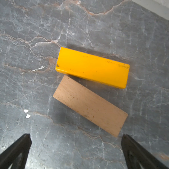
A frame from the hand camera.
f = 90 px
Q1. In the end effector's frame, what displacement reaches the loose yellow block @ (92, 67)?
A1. 17 mm to the right; 53 mm up; 51 mm forward

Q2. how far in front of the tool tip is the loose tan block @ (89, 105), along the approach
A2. 28 mm

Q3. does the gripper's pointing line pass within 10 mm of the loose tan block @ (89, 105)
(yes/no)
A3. No

